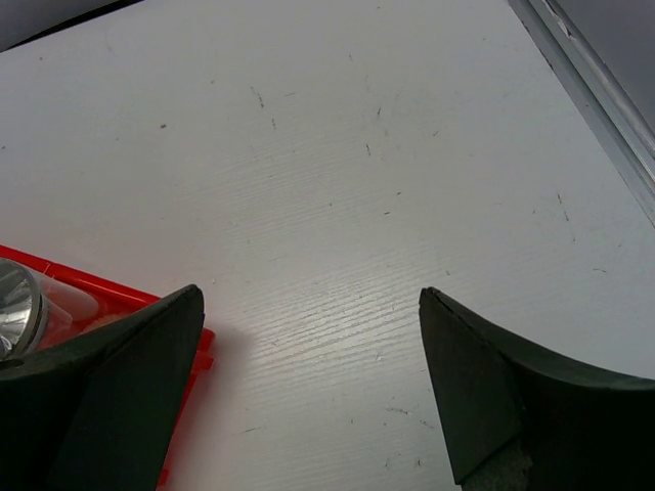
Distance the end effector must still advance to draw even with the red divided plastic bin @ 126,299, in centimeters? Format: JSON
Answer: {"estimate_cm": 7.0}
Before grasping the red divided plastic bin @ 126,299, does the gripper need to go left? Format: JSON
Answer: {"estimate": true}
